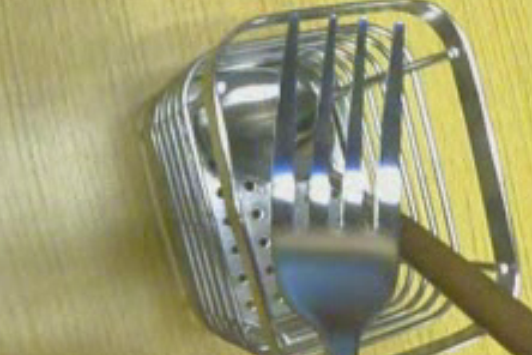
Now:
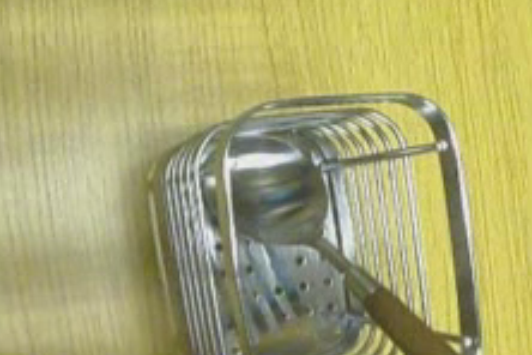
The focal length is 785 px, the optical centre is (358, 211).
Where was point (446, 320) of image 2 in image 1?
[479, 248]
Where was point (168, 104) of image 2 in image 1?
[153, 47]
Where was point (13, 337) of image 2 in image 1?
[13, 312]
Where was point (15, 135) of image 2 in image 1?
out of view
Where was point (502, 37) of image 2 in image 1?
out of view
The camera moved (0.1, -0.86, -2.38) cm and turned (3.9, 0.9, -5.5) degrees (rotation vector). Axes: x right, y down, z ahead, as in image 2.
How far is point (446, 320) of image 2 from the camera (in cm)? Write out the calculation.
Same point in image 1: (479, 248)
Lens distortion: too large to triangulate
Estimated depth ~ 36.8 cm
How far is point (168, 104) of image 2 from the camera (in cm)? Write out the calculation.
Same point in image 1: (153, 47)
Lens distortion: too large to triangulate
Estimated depth ~ 31.8 cm
